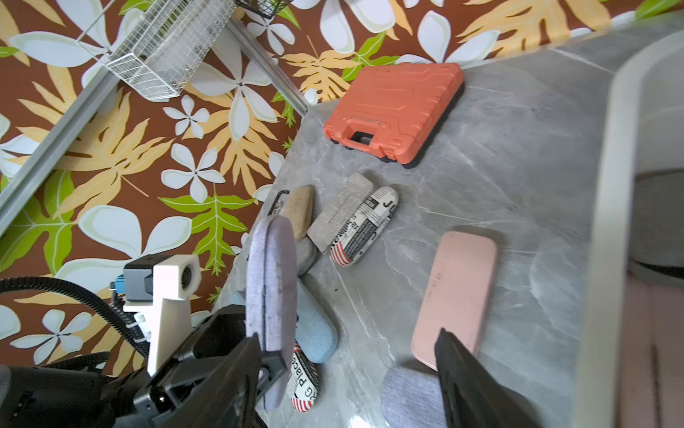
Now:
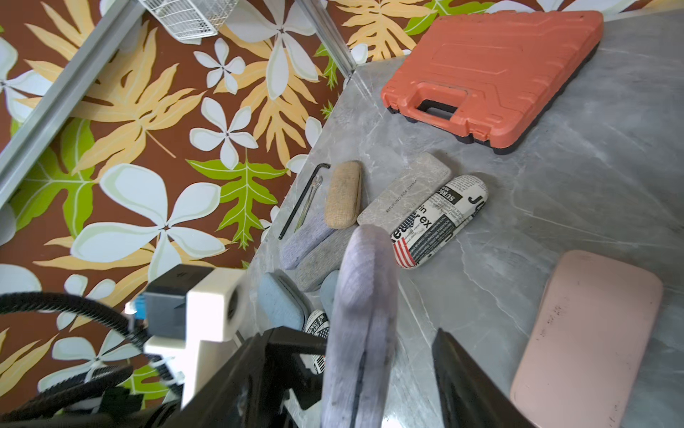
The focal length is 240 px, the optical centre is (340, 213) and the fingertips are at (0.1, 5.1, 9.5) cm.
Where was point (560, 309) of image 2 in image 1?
[440, 275]
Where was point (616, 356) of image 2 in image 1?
[470, 299]
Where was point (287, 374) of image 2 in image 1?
[235, 338]
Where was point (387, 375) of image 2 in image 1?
[282, 302]
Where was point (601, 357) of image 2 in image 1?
[462, 302]
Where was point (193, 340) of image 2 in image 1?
[158, 299]
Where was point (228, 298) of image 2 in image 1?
[182, 268]
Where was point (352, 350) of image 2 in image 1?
[256, 285]
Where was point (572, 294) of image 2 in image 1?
[446, 262]
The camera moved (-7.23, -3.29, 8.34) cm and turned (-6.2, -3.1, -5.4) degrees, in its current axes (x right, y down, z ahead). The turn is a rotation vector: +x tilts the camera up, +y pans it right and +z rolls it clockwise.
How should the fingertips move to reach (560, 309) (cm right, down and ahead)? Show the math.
In image 1: (440, 275)
Lens distortion: small
Without the rotation = (440, 275) rotated by (6.2, 3.1, 5.4) degrees = (448, 259)
Shift in x = 448 − 560 = -112 px
Pixels from centre = 448 − 340 = 108 px
Depth = (focal length × move right − pixels from centre × move ahead) / shift = (240 × (-7.23) − 108 × 8.34) / (-112) = (-1735.2 − 900.72) / (-112) = -2635.92 / (-112) = 23.5 cm
Right of the camera ≈ 21.6 cm
Down from the camera ≈ 8.9 cm
Offset = (right, down, depth) − fingertips = (21.6, 8.9, 23.5) − (0.1, 5.1, 9.5) = (21.5, 3.8, 14.0) cm
Between the fingers? no
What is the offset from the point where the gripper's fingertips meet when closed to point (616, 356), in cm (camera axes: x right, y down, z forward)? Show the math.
In image 1: (470, 299)
Lens distortion: small
Without the rotation = (470, 299) rotated by (6.2, 3.1, 5.4) degrees = (475, 285)
Shift in x = 475 − 616 = -141 px
Pixels from centre = 475 − 340 = 135 px
Depth = (focal length × move right − pixels from centre × move ahead) / shift = (240 × (-7.23) − 135 × 8.34) / (-141) = (-1735.2 − 1125.9) / (-141) = -2861.1 / (-141) = 20.3 cm
Right of the camera ≈ 23.5 cm
Down from the camera ≈ 11.2 cm
Offset = (right, down, depth) − fingertips = (23.5, 11.2, 20.3) − (0.1, 5.1, 9.5) = (23.4, 6.1, 10.8) cm
Between the fingers? no
